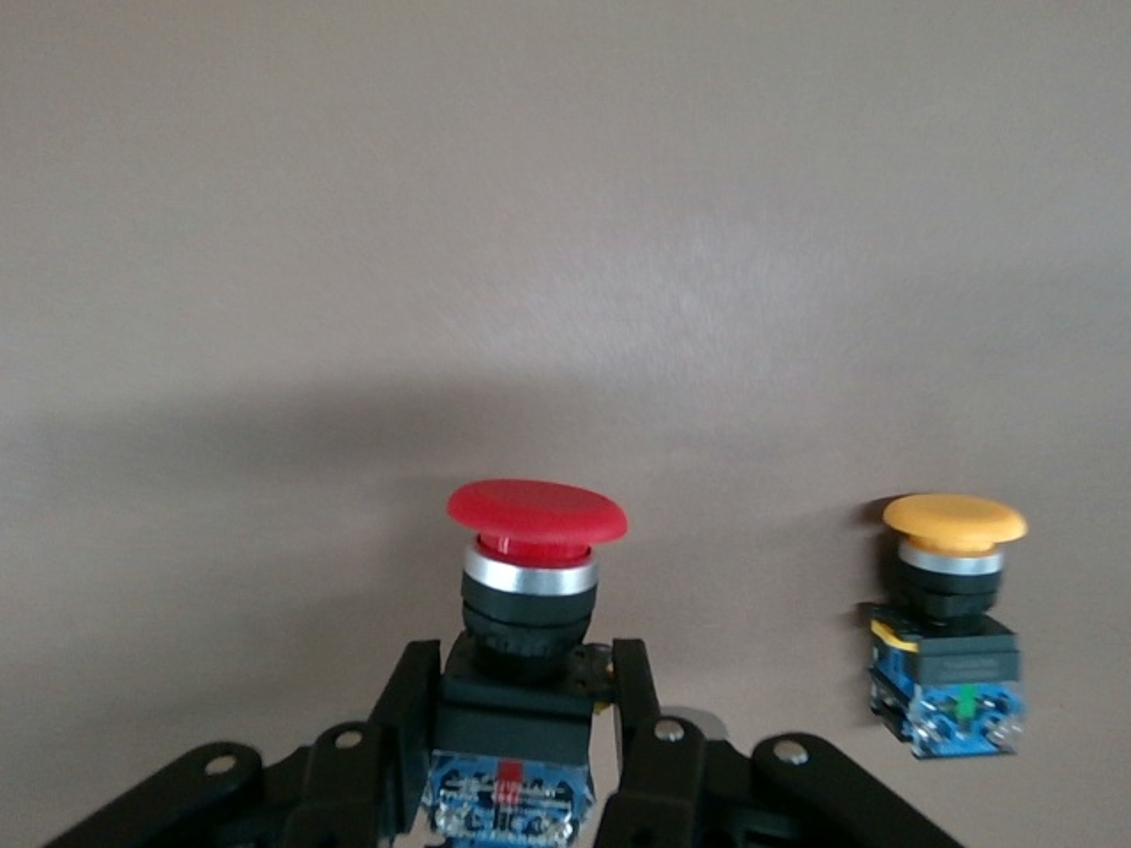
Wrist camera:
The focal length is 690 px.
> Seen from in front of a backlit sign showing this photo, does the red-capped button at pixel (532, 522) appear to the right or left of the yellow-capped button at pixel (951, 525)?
left
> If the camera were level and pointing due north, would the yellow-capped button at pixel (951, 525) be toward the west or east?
east
